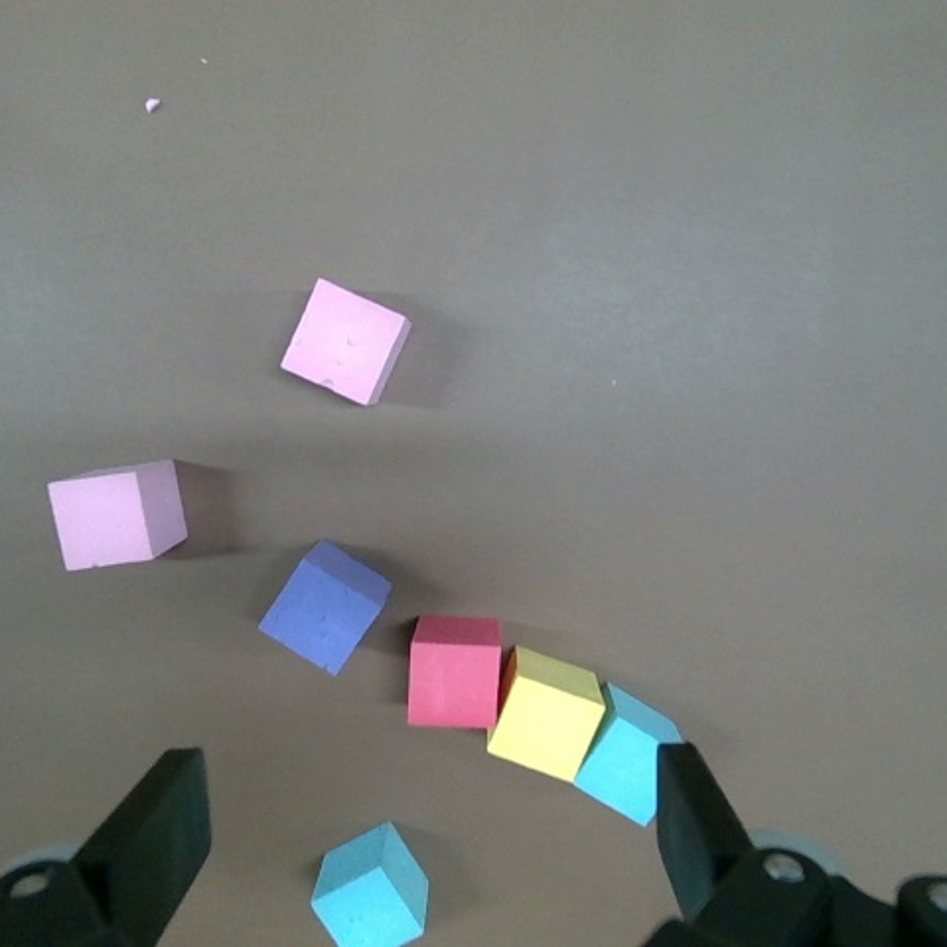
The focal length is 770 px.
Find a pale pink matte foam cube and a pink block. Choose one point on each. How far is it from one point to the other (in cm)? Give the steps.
Pale pink matte foam cube: at (117, 513), depth ≈ 49.4 cm
Pink block: at (346, 344), depth ≈ 48.0 cm
Gap in the image plane ≈ 18.6 cm
Depth gap = 49.4 - 48.0 = 1.4 cm
Straight-line distance = sqrt(gap in the image plane^2 + depth gap^2) = sqrt(18.6^2 + 1.4^2) = 18.7 cm
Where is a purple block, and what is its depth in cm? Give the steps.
Pixel: (332, 600)
Edges: (296, 652), (356, 561)
Span in pixels = sqrt((356 - 296)^2 + (652 - 561)^2) = 109 px
True span ≈ 7.3 cm
Depth = focal length * true span / span in pixels = 770 * 7.3 / 109 = 51.6 cm
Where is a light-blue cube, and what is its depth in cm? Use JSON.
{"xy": [371, 882], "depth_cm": 53.5}
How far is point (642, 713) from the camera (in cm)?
55.1
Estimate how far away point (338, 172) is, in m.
0.525
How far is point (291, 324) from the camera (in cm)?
54.1
